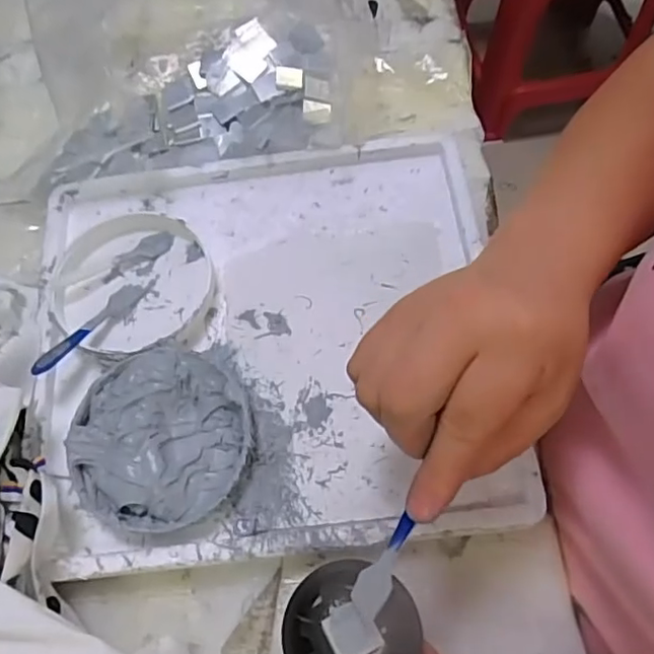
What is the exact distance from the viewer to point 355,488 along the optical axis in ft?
1.04

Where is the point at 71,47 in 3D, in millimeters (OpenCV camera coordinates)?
(-181, -198, 432)

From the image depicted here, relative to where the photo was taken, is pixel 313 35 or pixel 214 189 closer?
pixel 214 189

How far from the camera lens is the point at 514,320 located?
224 mm

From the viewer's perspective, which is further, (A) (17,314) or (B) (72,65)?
(B) (72,65)

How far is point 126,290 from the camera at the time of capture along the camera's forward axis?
1.220 ft

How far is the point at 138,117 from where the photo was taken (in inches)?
17.96

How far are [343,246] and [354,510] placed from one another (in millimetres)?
162

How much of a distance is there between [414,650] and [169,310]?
0.23 m

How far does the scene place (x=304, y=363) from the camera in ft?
1.15

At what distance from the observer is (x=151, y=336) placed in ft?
1.20

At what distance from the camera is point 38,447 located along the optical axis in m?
0.33

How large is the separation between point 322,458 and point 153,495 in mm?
92

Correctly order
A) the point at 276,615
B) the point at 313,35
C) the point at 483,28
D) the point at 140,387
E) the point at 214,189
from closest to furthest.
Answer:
the point at 276,615, the point at 140,387, the point at 214,189, the point at 313,35, the point at 483,28

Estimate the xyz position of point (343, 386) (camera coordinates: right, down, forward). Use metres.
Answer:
(0.009, 0.034, 0.343)

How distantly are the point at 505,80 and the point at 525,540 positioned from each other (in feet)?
3.40

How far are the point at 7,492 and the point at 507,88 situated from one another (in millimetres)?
1124

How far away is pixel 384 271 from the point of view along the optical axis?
37.2cm

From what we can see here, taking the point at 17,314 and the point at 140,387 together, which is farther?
the point at 17,314

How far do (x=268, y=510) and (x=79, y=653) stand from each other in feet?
0.35

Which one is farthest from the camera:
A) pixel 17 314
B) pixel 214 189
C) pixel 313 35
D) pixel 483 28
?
pixel 483 28

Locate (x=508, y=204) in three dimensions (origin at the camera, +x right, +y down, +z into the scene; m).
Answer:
(0.371, -0.250, 1.249)

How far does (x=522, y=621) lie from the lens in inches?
11.77
